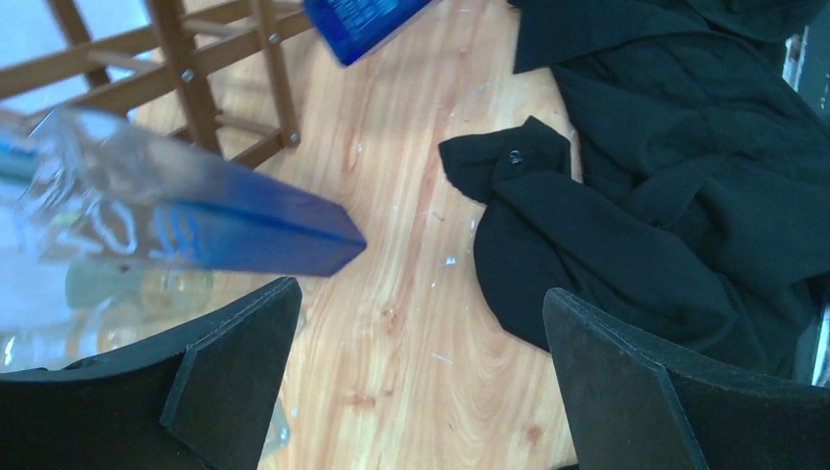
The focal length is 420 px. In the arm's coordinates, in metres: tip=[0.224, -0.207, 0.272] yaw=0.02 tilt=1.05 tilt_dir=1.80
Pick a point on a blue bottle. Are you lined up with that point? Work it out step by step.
Blue bottle: pixel (355, 23)
Spot straight below the gripper: (512, 298)
Offset right in the picture: about -0.096 m
Offset up in the picture: about 0.198 m
Picture right, in the arm's axes = (cos(yaw), sin(yaw)) = (cos(0.02), sin(0.02)) = (1.000, 0.020)
Picture up, in the arm's axes = (-sin(yaw), cos(yaw)) = (-0.020, 1.000)
Move = offset right * picture right + offset up * picture up = -0.096 * (1.000, 0.020) + 0.198 * (-0.020, 1.000) = (-0.100, 0.196) m
Goal = tip + move = (0.224, -0.207) + (-0.100, 0.196) = (0.124, -0.011) m
Distance to move = sqrt((-0.100)^2 + 0.196^2) = 0.220 m
Lined up (within 0.02 m)? 0.220 >= 0.02, so no
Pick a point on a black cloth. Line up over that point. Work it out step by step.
Black cloth: pixel (684, 242)
Spot straight below the gripper: (512, 298)
Offset right in the picture: about 0.128 m
Offset up in the picture: about 0.043 m
Picture right, in the arm's axes = (cos(yaw), sin(yaw)) = (cos(0.02), sin(0.02)) = (1.000, 0.020)
Picture up, in the arm's axes = (-sin(yaw), cos(yaw)) = (-0.020, 1.000)
Move = offset right * picture right + offset up * picture up = 0.128 * (1.000, 0.020) + 0.043 * (-0.020, 1.000) = (0.127, 0.046) m
Goal = tip + move = (0.224, -0.207) + (0.127, 0.046) = (0.351, -0.161) m
Distance to move = sqrt(0.127^2 + 0.046^2) = 0.135 m
Lined up to begin with (within 0.02 m)? 0.135 >= 0.02, so no
